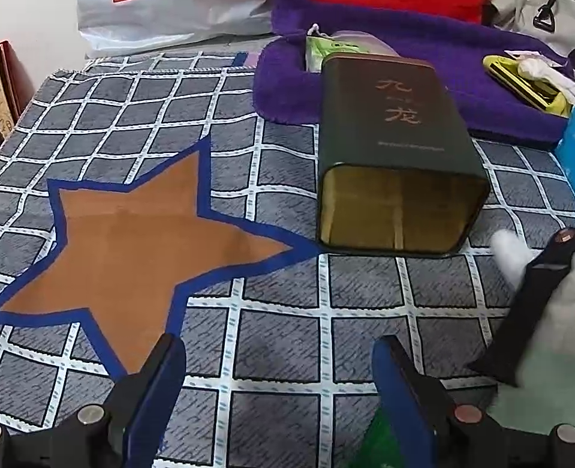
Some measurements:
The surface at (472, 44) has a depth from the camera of 37.3 cm.
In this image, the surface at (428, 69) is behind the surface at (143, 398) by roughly 13.1 cm.
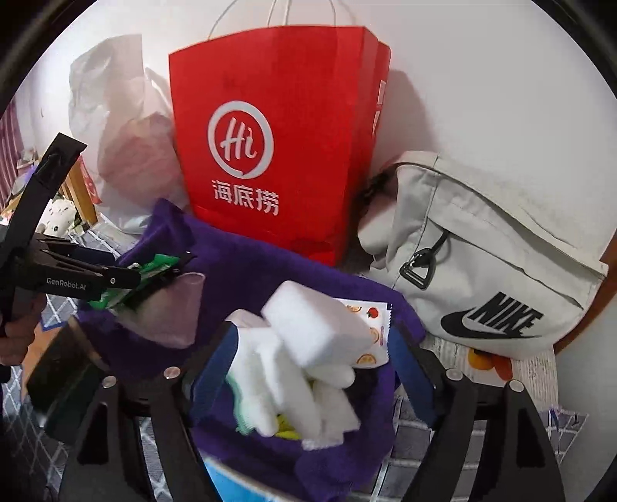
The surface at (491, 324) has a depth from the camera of 19.0 cm.
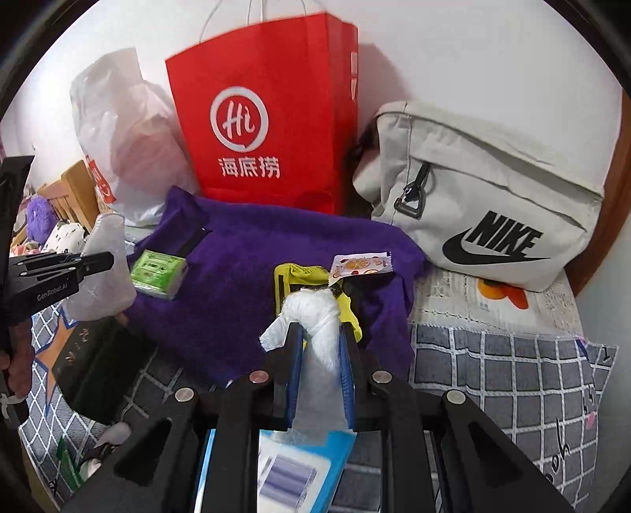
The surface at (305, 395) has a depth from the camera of 9.4 cm.
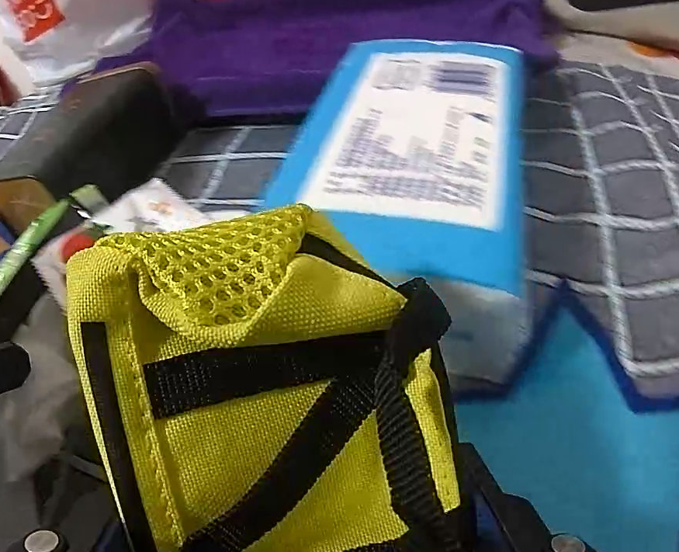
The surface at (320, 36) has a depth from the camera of 38.3 cm.
